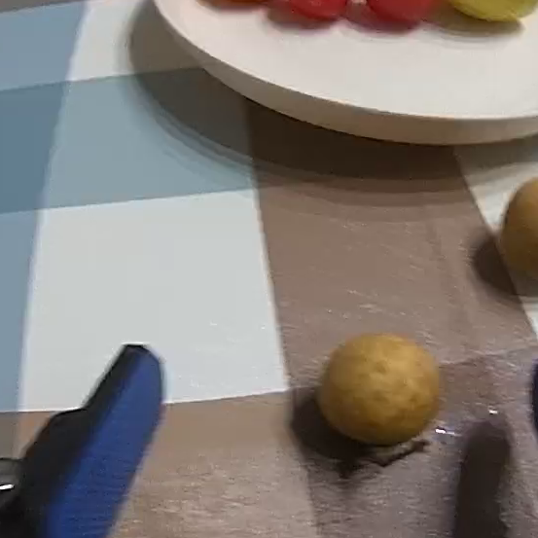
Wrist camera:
Width-wise, the round tan-brown fruit at (378,389) comes in at 2.5 centimeters.
